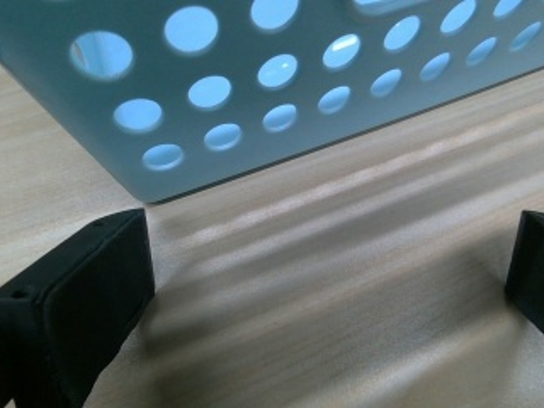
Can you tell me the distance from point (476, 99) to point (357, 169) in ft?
0.165

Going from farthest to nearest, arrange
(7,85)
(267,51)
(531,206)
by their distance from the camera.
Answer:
(7,85) → (531,206) → (267,51)

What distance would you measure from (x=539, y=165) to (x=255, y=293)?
3.67 inches

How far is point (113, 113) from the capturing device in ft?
0.245

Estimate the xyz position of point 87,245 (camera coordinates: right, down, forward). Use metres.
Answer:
(-0.034, 0.008, 0.071)

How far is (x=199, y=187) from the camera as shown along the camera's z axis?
0.112 m

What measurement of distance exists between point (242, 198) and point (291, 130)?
0.082 feet

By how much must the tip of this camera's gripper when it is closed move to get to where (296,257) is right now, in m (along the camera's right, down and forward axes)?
(-0.010, 0.007, -0.013)

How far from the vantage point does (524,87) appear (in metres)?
0.121

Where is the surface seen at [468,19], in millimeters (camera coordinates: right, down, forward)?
(47, -45, 86)

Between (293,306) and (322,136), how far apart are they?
0.049 metres

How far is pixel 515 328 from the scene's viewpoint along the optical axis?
0.087 m

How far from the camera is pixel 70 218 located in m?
0.111

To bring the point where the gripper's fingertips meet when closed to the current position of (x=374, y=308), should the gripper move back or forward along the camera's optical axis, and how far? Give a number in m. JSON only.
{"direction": "back", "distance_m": 0.021}

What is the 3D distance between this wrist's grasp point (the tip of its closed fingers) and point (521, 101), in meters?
0.079

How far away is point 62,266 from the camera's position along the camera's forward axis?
6.5 cm

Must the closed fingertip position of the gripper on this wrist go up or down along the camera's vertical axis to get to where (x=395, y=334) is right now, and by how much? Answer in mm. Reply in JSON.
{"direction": "down", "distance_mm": 25}

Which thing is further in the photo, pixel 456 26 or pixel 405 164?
pixel 405 164

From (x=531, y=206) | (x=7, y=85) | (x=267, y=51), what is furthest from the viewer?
(x=7, y=85)

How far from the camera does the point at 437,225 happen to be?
10.1 centimetres

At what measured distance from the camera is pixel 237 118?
8.8cm

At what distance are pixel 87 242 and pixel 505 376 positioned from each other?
96 millimetres

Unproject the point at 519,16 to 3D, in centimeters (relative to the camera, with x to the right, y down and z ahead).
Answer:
(6.5, -4.9, 9.2)

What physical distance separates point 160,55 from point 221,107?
1.9cm

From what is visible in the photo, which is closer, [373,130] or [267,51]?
[267,51]

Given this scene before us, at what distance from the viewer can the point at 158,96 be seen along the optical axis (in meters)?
0.074
